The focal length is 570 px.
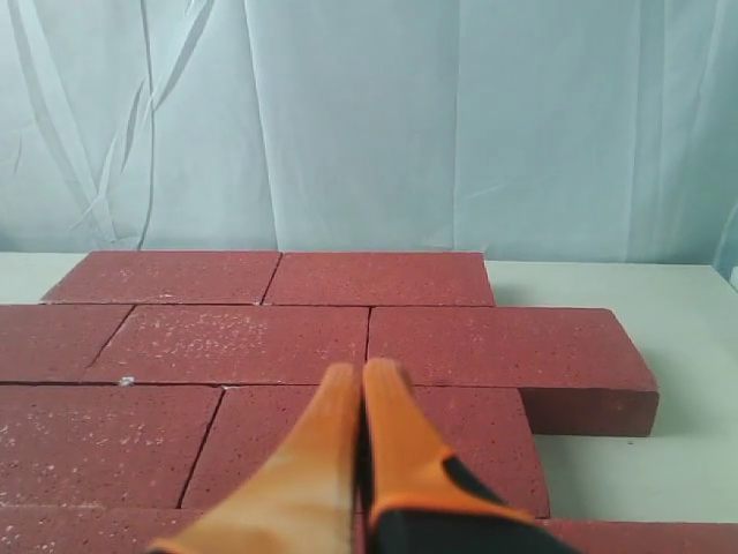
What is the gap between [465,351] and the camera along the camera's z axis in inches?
20.01

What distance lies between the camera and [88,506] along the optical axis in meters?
0.374

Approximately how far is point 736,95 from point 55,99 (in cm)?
83.3

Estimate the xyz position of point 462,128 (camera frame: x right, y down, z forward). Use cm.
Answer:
(11.8, -15.3, 70.5)

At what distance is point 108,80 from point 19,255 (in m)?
0.294

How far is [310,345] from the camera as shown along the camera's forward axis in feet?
1.706

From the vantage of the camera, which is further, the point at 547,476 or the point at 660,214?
the point at 660,214

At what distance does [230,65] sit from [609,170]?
0.486 metres

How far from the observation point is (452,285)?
0.610 metres

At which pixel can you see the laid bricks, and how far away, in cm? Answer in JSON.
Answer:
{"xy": [231, 341], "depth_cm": 52.9}

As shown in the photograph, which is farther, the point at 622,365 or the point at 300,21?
the point at 300,21

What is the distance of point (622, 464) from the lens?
1.505 feet

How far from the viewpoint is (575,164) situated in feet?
2.334

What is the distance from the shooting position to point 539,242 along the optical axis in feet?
2.502

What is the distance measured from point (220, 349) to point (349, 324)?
122 mm

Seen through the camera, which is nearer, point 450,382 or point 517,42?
point 450,382

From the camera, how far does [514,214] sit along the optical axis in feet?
2.454

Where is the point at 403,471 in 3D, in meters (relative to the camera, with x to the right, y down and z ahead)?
(0.005, 0.029, 0.077)
